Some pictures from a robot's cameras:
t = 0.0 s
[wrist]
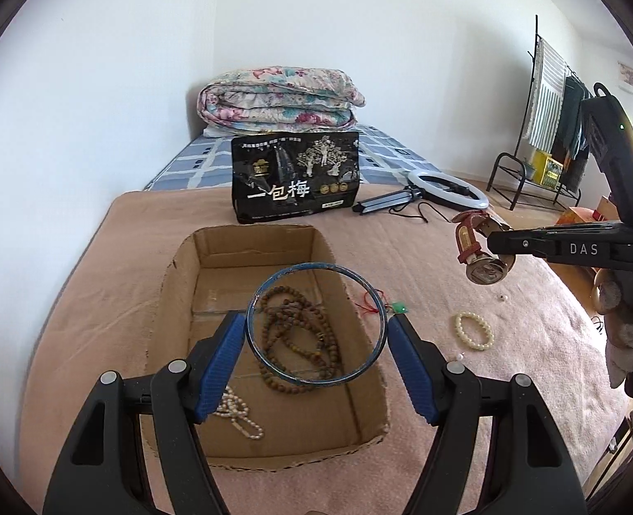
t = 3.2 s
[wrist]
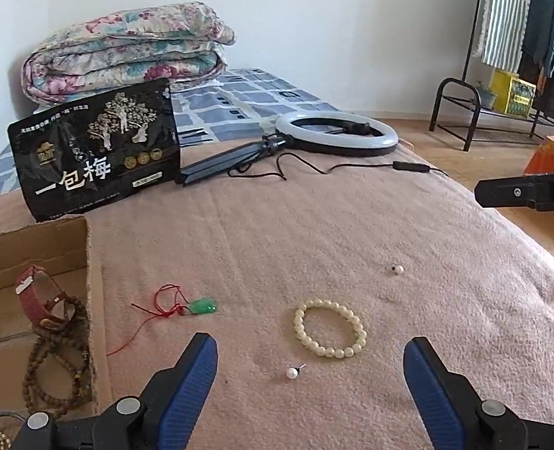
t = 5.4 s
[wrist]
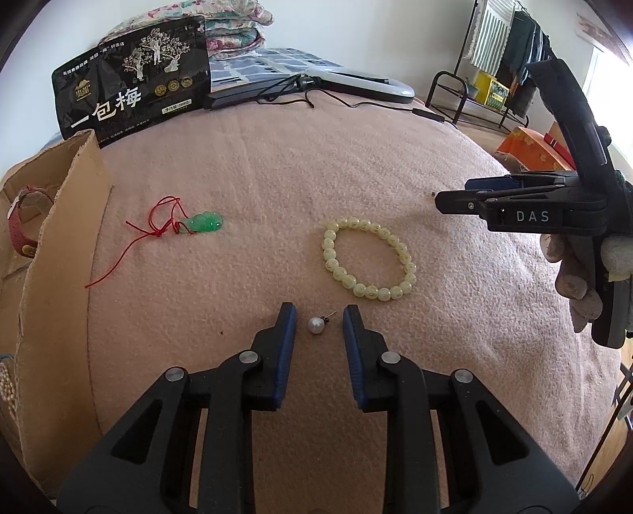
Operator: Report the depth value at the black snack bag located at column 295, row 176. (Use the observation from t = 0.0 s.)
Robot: 0.422 m
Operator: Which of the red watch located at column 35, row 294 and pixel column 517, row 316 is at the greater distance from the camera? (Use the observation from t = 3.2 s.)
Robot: Pixel column 517, row 316
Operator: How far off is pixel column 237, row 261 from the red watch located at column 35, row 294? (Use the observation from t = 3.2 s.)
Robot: 0.200 m
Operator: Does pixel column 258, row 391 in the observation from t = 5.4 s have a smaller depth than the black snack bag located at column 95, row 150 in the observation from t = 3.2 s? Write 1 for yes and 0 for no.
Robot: 1
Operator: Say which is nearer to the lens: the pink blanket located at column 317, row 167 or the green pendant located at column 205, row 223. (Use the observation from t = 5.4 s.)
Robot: The green pendant
